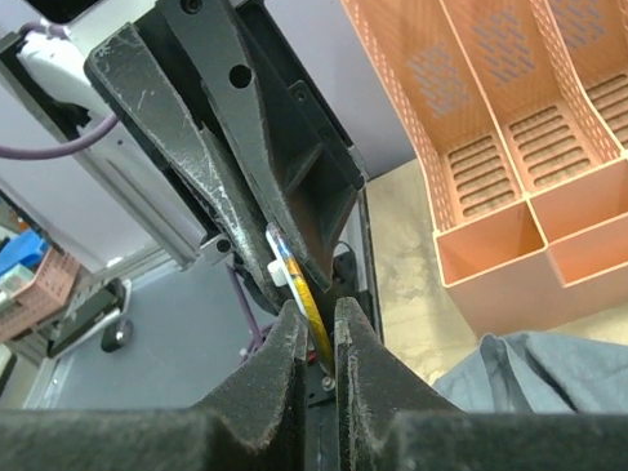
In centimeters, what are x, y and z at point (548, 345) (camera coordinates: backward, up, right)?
(-41.1, -8.2, 17.6)

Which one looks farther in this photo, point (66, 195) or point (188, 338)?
point (66, 195)

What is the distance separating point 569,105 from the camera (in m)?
0.623

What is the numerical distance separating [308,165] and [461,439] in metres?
0.176

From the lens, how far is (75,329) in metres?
0.892

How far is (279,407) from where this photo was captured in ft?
0.249

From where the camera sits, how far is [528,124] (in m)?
0.663

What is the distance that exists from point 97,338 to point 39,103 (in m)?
0.476

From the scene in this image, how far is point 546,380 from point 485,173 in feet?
0.973

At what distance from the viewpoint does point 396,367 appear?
0.311 feet

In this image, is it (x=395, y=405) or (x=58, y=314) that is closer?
(x=395, y=405)

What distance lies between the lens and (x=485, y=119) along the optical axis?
0.681 metres

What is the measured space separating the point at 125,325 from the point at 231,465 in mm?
838

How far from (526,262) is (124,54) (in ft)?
1.052

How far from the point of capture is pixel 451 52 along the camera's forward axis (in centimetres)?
63.1

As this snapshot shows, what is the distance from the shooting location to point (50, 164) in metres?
0.998

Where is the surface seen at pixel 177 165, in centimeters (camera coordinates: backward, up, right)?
(-18.9, 2.3, -4.6)

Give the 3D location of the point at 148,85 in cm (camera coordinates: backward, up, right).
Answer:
(-19.8, 5.2, -5.7)

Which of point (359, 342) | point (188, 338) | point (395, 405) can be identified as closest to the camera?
point (395, 405)

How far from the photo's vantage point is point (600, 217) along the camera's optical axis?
1.460 feet

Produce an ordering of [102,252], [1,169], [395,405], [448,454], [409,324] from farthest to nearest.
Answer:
[102,252] > [1,169] > [409,324] > [395,405] > [448,454]

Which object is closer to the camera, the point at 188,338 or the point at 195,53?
the point at 195,53

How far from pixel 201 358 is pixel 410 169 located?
0.360m
